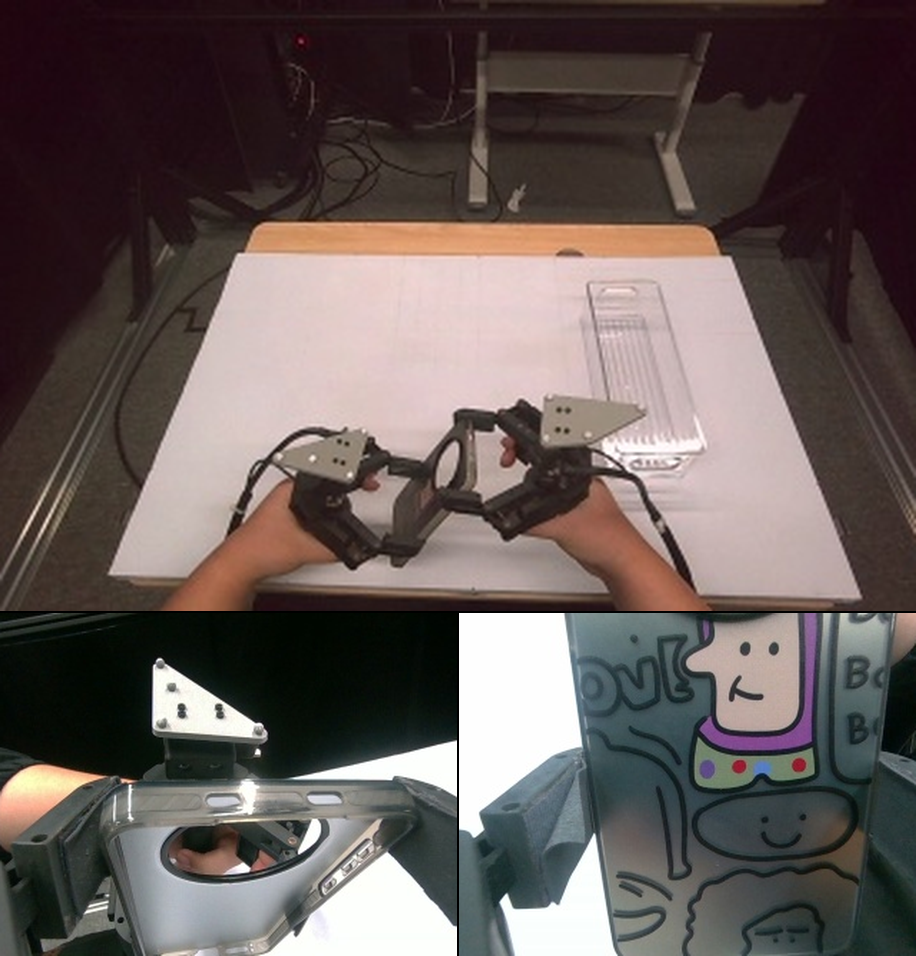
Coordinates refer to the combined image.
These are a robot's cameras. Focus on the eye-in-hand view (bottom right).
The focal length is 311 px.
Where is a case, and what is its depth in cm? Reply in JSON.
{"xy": [725, 756], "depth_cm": 7.9}
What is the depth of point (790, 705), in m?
0.076
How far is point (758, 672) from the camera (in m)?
0.073
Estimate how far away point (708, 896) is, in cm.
9.1
